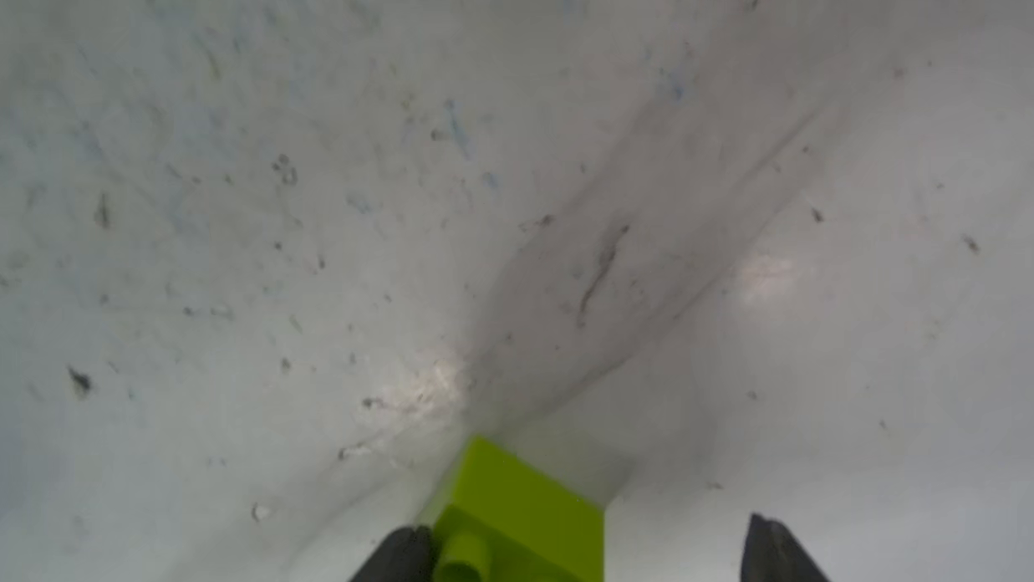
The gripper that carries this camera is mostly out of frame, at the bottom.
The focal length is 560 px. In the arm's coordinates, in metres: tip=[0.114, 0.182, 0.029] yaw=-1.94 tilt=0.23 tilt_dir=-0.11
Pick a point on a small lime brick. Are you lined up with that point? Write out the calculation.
Small lime brick: at (518, 535)
Where the gripper would land: (592, 550)
Gap right in the image: about -0.012 m
Gap up in the image: about 0.004 m
Image right, in the arm's axes = (cos(yaw), sin(yaw)) = (cos(-1.94), sin(-1.94)) = (-0.361, -0.933)
Image up, in the arm's axes = (-sin(yaw), cos(yaw)) = (0.933, -0.361)
Move = gap right * image right + gap up * image up = -0.012 * (-0.361, -0.933) + 0.004 * (0.933, -0.361) = (0.008, 0.010) m
Target = tip + move = (0.114, 0.182) + (0.008, 0.010) = (0.122, 0.192) m
Distance to move = sqrt(0.008^2 + 0.010^2) = 0.013 m
Lined up (within 0.02 m)? 0.013 < 0.02, so yes
